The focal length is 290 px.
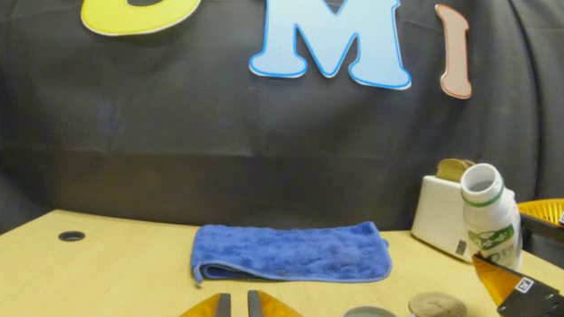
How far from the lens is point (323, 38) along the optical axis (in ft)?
2.02

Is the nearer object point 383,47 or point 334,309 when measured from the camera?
point 334,309

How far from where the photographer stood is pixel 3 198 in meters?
0.47

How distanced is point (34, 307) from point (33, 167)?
47.4cm

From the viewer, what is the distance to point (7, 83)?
421 millimetres

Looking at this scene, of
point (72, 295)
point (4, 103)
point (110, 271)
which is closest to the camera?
point (72, 295)

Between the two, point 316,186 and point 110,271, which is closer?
point 110,271

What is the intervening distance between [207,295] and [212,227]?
21.3 cm

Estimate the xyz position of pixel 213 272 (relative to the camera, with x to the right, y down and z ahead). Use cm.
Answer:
(-10.2, 20.5, 40.4)

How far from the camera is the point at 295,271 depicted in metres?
0.44

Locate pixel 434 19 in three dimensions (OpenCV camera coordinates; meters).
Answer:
(0.463, -0.453, 0.646)

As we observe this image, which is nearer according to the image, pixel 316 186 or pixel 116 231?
pixel 116 231

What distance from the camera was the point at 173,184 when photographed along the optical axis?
60.3cm

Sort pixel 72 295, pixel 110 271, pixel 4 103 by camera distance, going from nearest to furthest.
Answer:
pixel 72 295, pixel 110 271, pixel 4 103

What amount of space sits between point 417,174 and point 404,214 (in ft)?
0.41

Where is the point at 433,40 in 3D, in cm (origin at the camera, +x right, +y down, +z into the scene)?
(43.7, -36.8, 64.9)

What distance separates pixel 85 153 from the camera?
540mm

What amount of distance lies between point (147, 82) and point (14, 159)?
1.380 feet

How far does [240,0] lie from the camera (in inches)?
23.24

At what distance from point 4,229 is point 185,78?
0.70 meters

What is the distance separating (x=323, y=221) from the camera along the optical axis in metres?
0.68

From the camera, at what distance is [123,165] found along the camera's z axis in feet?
1.87

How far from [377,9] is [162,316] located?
0.85 meters
